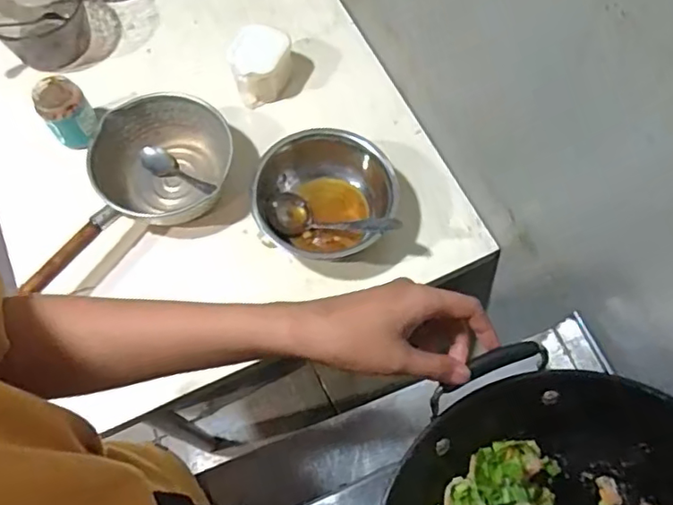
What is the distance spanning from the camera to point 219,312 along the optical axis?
394 mm

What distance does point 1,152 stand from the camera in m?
0.983

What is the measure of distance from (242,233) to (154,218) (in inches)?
4.69

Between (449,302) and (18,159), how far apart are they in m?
0.867

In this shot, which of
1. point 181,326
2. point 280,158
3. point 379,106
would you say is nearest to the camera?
point 181,326

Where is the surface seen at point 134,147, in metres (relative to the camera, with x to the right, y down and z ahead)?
(-0.286, -0.149, 0.824)

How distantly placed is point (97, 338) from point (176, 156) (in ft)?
1.623

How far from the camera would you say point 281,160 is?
2.600 ft

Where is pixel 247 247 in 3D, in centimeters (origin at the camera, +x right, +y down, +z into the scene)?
(-12.3, -0.7, 80.2)

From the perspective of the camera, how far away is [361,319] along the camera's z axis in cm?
38.7

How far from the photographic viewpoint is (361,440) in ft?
2.167

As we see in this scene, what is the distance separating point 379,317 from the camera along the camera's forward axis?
38.8 cm

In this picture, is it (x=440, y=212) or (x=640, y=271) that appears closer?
(x=640, y=271)

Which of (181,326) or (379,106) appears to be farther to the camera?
(379,106)

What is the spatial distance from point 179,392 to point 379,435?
0.812 feet

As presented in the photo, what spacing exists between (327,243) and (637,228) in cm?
38.2

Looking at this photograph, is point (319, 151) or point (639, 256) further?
point (319, 151)

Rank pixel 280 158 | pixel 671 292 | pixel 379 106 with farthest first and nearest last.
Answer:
pixel 379 106
pixel 280 158
pixel 671 292

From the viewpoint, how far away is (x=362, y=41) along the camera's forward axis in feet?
3.007

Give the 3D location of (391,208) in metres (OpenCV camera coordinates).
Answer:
(0.068, -0.055, 0.722)

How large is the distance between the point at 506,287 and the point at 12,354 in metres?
0.588

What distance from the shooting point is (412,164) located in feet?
2.776

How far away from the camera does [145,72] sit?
3.043 feet
